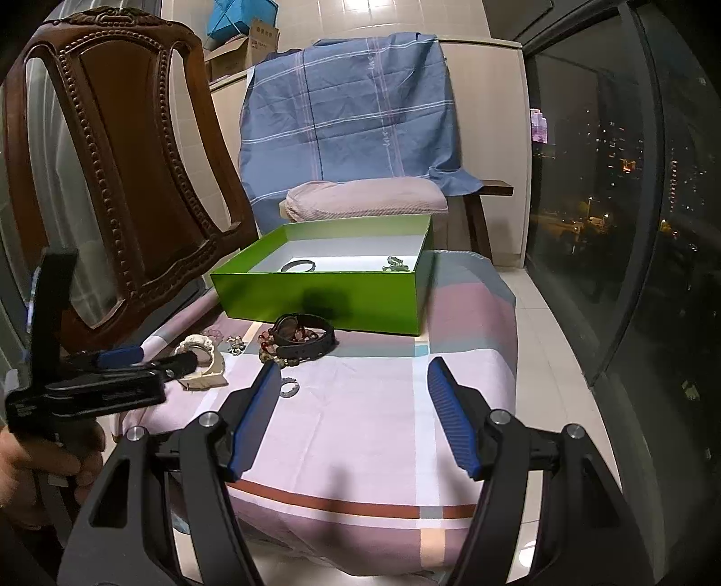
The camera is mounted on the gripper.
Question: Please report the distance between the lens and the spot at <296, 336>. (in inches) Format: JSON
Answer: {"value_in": 11.8}

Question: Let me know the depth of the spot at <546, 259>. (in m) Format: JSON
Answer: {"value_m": 0.992}

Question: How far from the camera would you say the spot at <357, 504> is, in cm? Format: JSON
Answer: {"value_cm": 14.2}

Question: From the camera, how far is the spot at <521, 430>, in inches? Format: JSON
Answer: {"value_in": 2.6}

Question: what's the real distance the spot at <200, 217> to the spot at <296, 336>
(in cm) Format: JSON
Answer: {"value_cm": 26.2}

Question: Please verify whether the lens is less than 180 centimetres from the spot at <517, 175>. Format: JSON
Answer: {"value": true}

